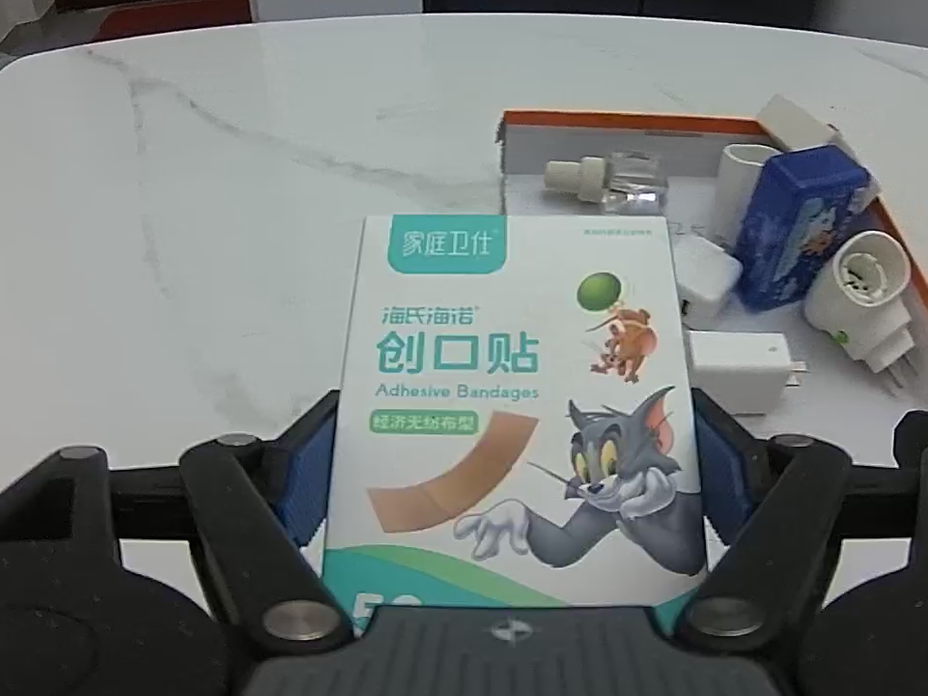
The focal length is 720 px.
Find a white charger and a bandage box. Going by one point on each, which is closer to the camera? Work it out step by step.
White charger: pixel (742, 367), depth ≈ 32.1 cm
Bandage box: pixel (517, 442), depth ≈ 12.7 cm
Compare the depths: 12.7 < 32.1
Answer: bandage box
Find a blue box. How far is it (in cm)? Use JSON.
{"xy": [806, 197], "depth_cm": 34.3}
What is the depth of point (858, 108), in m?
0.573
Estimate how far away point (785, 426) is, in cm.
34.2
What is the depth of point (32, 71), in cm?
57.1
